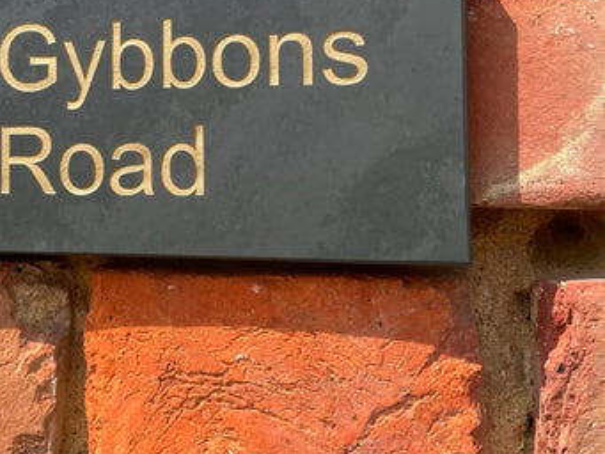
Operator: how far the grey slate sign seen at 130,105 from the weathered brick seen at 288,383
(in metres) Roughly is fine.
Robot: about 0.11 m
